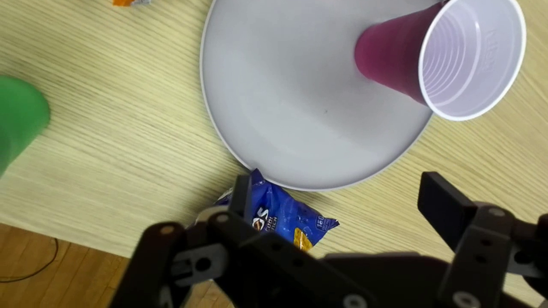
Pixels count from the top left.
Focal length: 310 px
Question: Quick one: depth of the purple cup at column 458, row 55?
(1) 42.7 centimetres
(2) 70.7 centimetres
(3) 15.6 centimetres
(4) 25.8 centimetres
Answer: (4) 25.8 centimetres

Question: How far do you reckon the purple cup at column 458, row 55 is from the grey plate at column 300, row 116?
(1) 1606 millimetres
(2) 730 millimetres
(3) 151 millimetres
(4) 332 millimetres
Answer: (3) 151 millimetres

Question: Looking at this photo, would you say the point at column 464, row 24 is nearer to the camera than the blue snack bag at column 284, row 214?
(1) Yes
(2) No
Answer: (1) Yes

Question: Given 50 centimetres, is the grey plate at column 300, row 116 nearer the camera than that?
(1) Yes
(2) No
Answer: (1) Yes

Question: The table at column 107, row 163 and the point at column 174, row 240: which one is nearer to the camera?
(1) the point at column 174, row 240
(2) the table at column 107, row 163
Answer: (1) the point at column 174, row 240

